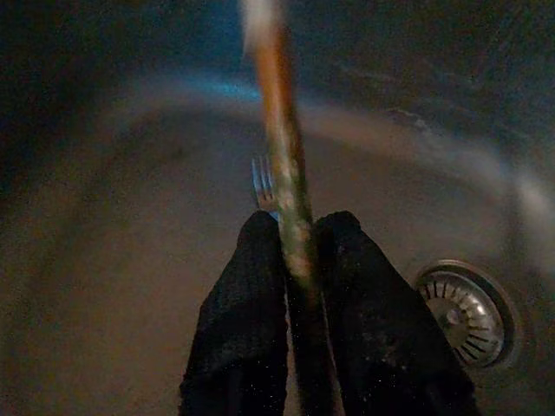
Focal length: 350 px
The camera sees the long thin brownish stick at pixel (277, 130) at a depth of 0.080m.
In this photo, of the fork at pixel (262, 182) and the spot at pixel (229, 270), the one closer to the camera is the spot at pixel (229, 270).
Ranking the spot at pixel (541, 315) and the spot at pixel (513, 199) by depth, the farther comes out as the spot at pixel (513, 199).
The camera is separated from the drain at pixel (468, 316) by 0.265m.
Of the spot at pixel (173, 33) and the spot at pixel (100, 334), the camera is closer to the spot at pixel (100, 334).
